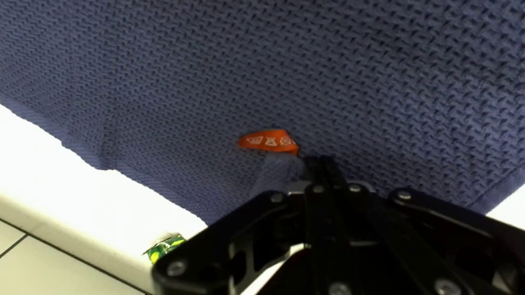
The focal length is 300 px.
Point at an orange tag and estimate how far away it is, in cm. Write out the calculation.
Position in the image: (274, 140)
Endpoints: (243, 135), (295, 143)
Apparent span = √((295 − 243)² + (143 − 135)²) = 53 px
Actual span ≈ 3.3 cm
Depth = focal length × actual span / apparent span = 300 × 3.3 / 53 = 18.7 cm
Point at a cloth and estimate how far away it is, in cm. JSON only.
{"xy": [146, 78], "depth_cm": 18.8}
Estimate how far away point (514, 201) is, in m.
0.15
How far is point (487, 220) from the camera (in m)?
0.10
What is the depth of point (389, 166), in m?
0.16
